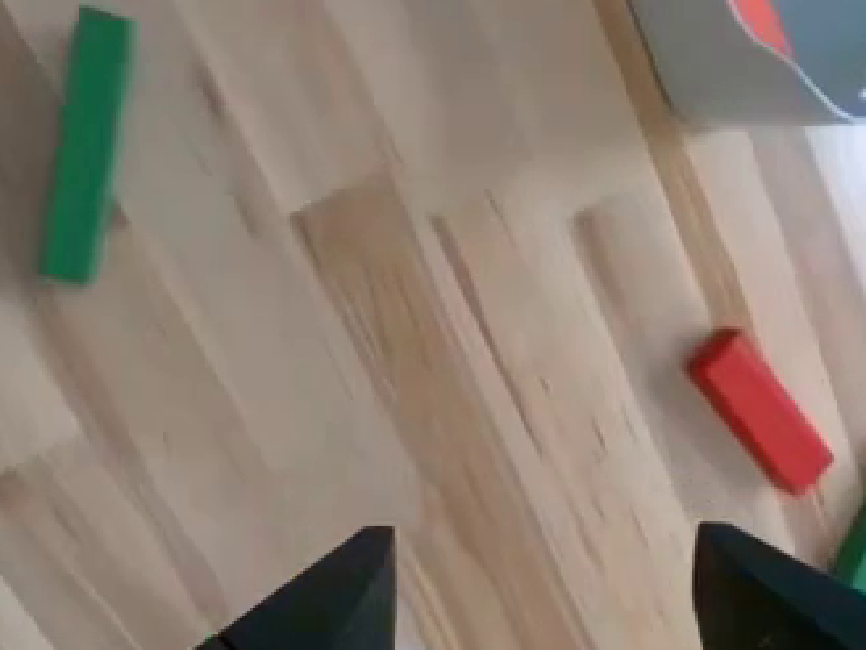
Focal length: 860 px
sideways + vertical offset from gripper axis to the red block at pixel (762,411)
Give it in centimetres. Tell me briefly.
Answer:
Go 10.8 centimetres right and 6.8 centimetres down.
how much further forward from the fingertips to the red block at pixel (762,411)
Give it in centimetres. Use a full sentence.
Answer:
The red block at pixel (762,411) lies ahead of the gripper tips, along the gripper axis, by 23.7 centimetres.
